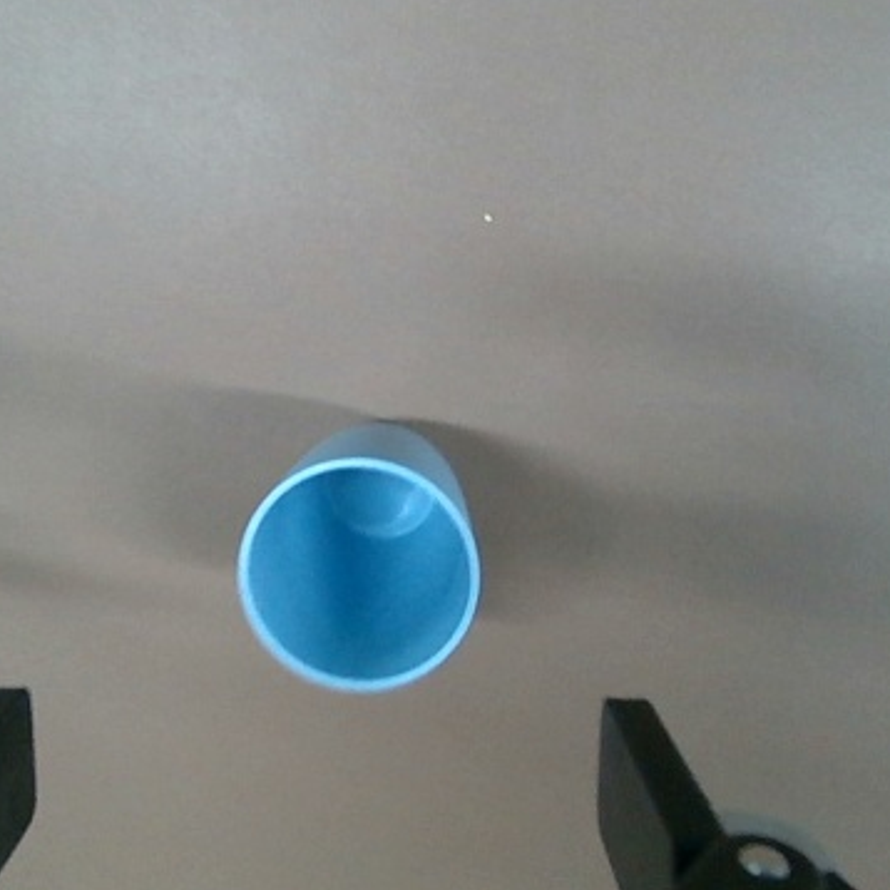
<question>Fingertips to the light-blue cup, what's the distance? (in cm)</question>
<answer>23.4</answer>
